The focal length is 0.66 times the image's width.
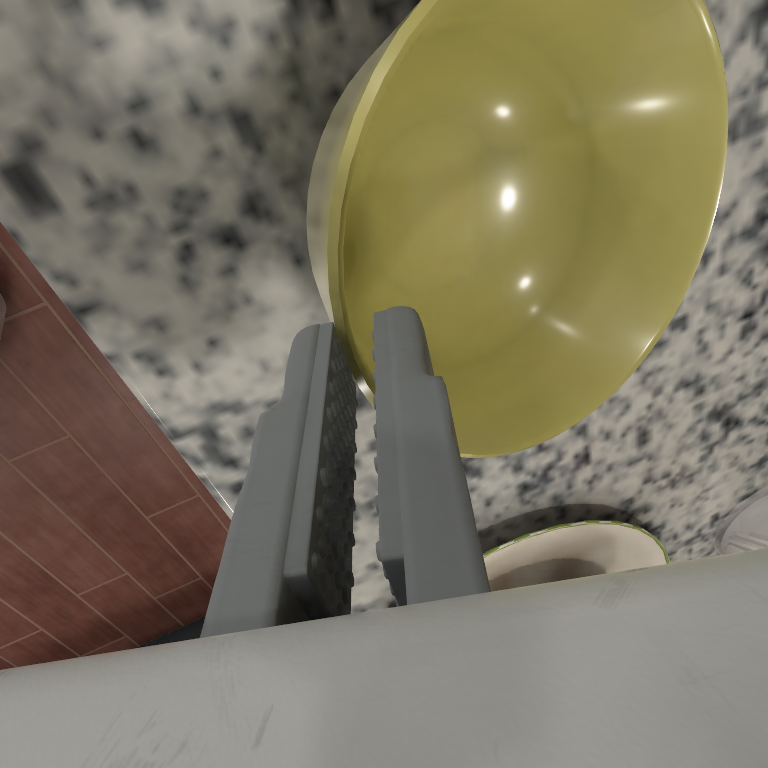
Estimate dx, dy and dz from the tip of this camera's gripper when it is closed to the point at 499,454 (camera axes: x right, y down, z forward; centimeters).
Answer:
(4.4, 4.1, 2.7)

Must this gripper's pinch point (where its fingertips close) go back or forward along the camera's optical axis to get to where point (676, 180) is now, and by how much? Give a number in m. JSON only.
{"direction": "forward", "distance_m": 0.031}

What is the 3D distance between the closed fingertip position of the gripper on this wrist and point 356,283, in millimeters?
40

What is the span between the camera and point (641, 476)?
0.340 meters

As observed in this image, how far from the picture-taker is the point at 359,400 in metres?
0.248

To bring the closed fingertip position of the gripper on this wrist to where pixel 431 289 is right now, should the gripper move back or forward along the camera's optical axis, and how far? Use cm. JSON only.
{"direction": "forward", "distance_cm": 6.6}

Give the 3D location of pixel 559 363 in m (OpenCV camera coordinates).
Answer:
(0.068, -0.008, 0.200)

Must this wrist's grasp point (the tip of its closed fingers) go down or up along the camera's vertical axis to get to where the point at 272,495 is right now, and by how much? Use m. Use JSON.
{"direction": "down", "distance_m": 0.035}

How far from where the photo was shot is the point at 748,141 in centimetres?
23.1

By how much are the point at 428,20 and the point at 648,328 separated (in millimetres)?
133

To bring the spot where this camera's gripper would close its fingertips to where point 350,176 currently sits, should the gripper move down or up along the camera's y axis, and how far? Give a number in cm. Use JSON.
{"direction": "up", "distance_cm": 2.7}

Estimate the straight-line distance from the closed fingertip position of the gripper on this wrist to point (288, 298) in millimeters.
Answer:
77

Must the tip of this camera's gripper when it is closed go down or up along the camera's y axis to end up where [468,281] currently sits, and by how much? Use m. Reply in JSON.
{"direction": "up", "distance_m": 0.025}

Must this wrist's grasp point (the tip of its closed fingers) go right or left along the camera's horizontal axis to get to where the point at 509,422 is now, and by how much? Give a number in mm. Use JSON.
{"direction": "right", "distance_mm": 50}

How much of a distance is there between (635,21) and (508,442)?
0.421ft

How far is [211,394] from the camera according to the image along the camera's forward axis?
22.5 cm

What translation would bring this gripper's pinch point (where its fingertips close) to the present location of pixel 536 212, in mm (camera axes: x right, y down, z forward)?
(67, -51, 63)

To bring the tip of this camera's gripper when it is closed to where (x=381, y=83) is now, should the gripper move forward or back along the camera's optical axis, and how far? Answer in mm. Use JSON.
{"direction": "back", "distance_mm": 40}

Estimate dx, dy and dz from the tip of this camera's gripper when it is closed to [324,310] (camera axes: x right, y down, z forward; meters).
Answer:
(-0.020, -0.013, 0.074)

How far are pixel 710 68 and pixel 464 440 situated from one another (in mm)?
130
